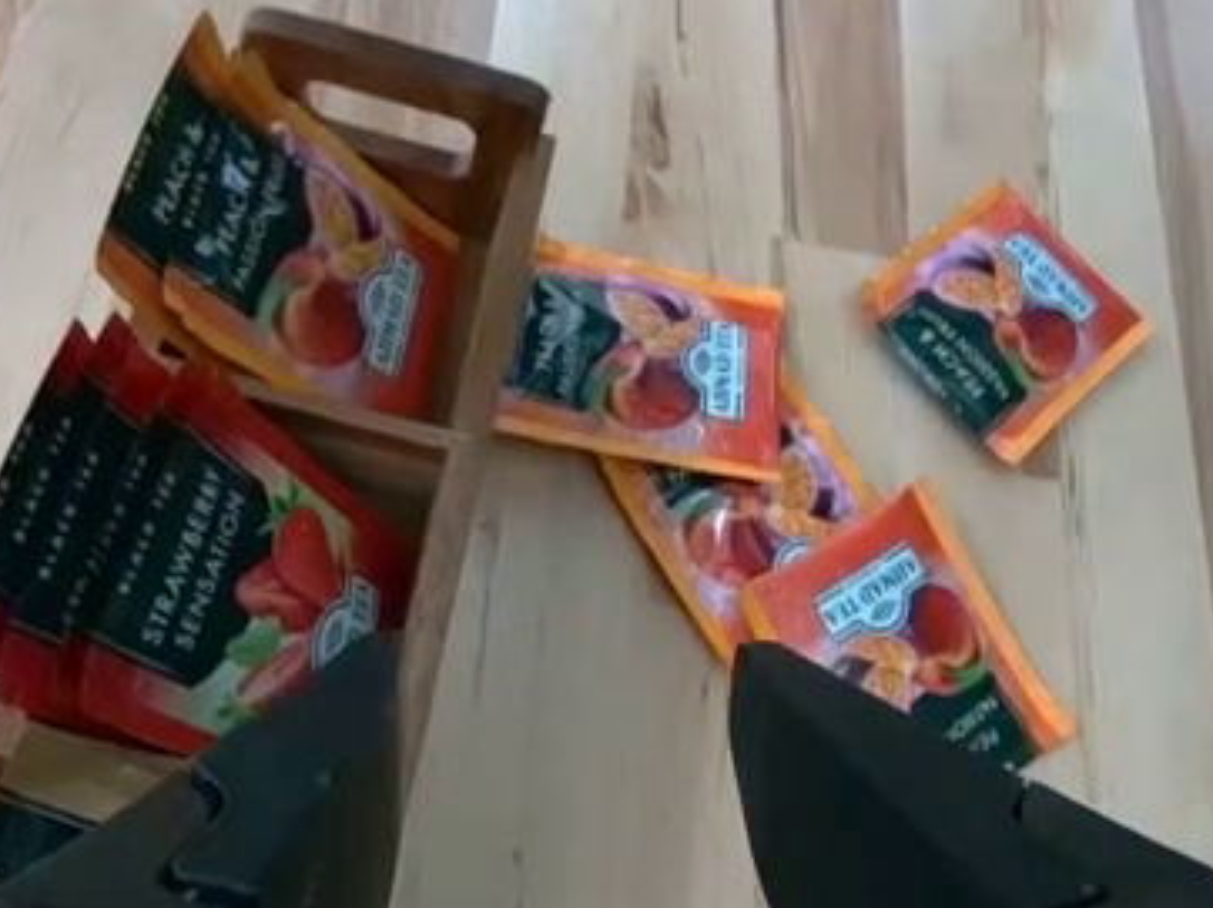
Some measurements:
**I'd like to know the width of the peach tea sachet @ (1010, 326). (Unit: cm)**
6

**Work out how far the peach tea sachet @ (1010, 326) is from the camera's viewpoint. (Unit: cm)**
31

